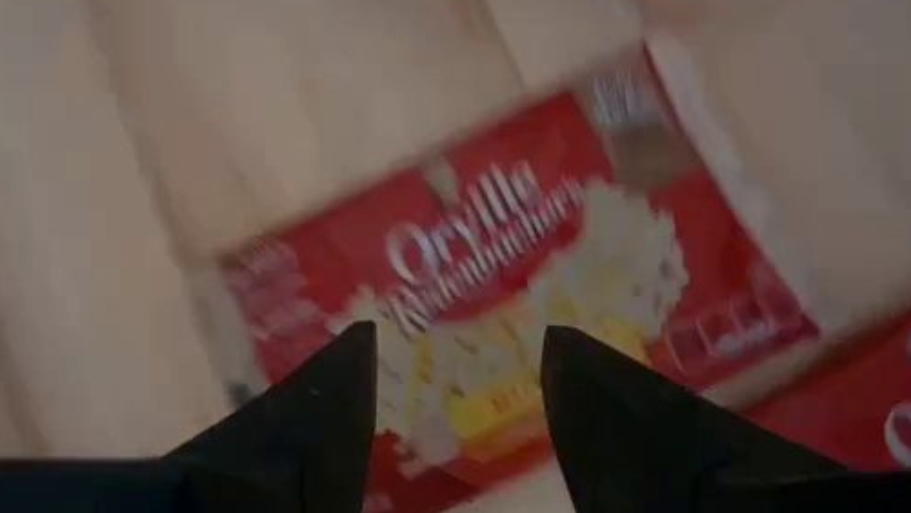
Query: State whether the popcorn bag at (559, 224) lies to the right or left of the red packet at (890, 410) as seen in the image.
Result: left
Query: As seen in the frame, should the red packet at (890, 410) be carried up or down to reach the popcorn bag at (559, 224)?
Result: up
